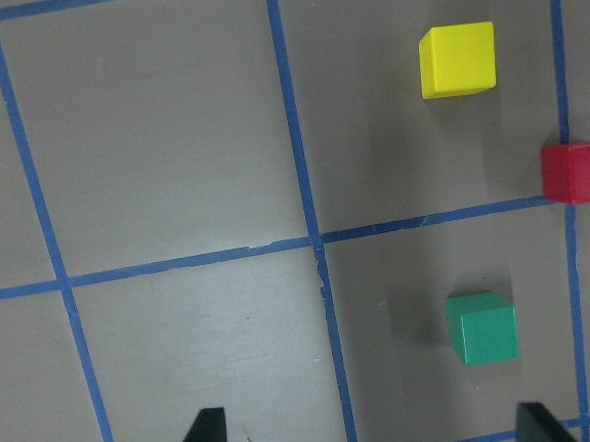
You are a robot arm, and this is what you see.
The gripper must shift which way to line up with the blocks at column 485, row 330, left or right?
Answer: Right
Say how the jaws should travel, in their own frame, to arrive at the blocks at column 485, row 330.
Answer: 12.1 cm right; 4.7 cm down; 25.5 cm forward
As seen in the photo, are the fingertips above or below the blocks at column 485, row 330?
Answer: Below
